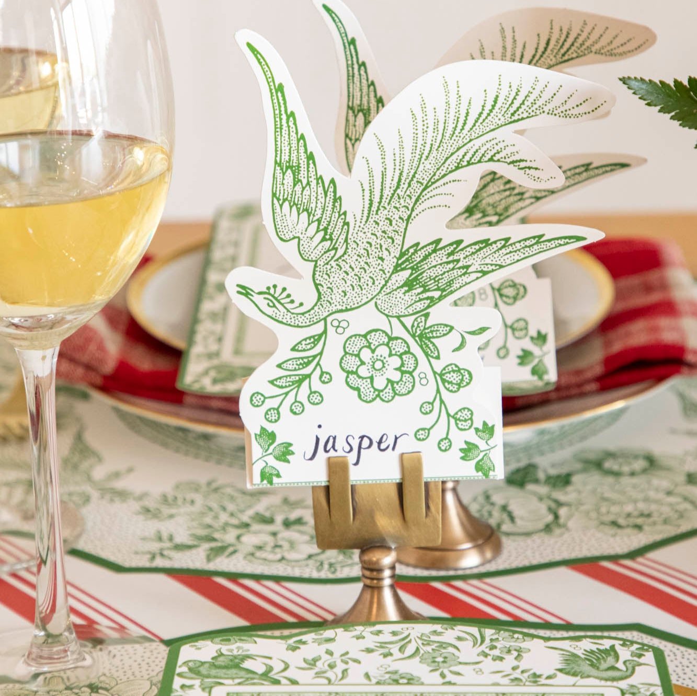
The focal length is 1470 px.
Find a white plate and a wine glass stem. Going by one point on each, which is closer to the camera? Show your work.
White plate: at (182, 276), depth ≈ 64.2 cm
Wine glass stem: at (47, 522), depth ≈ 42.2 cm
Depths: 42.2 < 64.2
Answer: wine glass stem
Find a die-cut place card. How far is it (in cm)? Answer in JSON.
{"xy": [393, 271], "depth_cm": 41.2}
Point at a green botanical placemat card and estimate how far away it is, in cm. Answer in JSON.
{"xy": [216, 313], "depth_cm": 59.1}
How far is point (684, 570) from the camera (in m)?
0.468
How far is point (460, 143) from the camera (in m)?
0.403
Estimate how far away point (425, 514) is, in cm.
42.4
